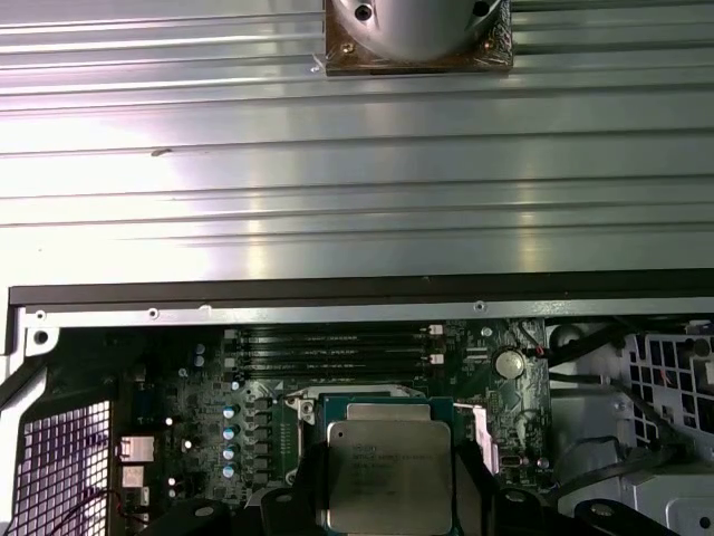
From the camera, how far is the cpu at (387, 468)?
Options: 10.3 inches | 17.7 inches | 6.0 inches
6.0 inches
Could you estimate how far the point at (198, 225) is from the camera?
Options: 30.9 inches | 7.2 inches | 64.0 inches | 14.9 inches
14.9 inches
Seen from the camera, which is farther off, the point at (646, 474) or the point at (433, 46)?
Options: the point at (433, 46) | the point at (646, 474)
the point at (433, 46)
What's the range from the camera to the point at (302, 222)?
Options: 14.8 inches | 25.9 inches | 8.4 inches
14.8 inches
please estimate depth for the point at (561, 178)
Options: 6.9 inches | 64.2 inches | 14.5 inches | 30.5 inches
14.5 inches
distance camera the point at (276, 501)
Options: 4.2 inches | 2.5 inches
4.2 inches
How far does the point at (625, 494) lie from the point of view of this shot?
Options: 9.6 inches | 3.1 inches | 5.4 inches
9.6 inches
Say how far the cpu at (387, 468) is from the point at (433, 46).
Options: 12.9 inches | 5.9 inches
12.9 inches
